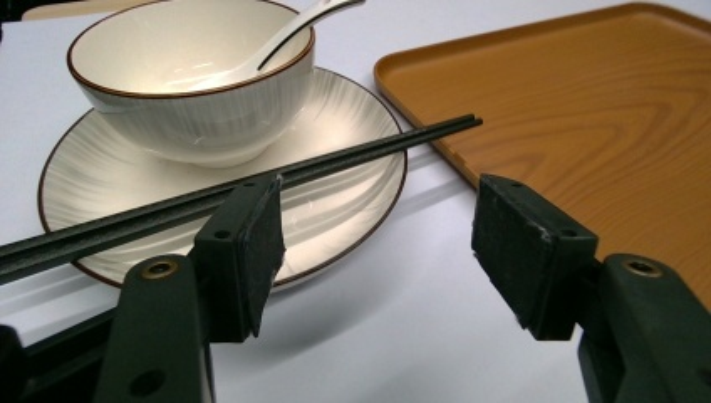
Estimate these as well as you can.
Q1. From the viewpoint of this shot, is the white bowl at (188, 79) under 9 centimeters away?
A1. no

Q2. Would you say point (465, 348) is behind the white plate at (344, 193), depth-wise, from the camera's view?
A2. no

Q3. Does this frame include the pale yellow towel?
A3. no

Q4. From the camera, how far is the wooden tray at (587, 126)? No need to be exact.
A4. The wooden tray at (587, 126) sits about 28 centimeters away.

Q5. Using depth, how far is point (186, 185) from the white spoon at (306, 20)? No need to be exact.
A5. I'd say 11 centimeters.

